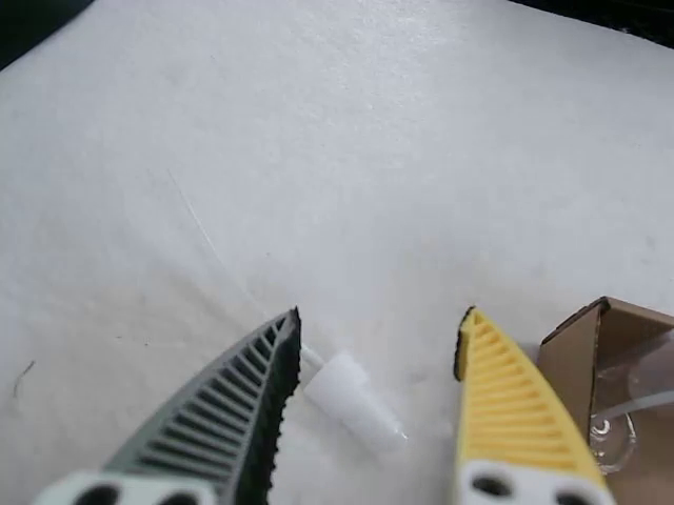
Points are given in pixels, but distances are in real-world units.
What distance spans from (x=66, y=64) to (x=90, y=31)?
1.47 inches

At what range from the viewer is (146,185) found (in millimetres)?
257

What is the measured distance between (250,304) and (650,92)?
1.043ft

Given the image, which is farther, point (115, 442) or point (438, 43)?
point (438, 43)

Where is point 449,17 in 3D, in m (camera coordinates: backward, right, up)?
(-0.370, 0.087, 0.184)

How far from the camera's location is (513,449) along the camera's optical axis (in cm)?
8.5

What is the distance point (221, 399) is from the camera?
0.10 m

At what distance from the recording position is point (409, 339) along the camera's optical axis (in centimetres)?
21.9

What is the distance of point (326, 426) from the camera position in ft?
0.64

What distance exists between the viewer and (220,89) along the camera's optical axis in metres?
0.30

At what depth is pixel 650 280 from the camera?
0.813ft

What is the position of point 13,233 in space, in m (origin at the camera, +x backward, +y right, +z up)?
(-0.234, -0.159, 0.011)

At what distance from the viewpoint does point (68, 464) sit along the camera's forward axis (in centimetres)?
18.0

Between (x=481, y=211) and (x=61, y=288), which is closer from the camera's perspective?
(x=61, y=288)

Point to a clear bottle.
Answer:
(632, 410)

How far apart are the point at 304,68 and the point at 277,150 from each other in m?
0.08

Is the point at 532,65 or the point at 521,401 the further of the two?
the point at 532,65

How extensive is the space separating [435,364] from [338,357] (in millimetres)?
44
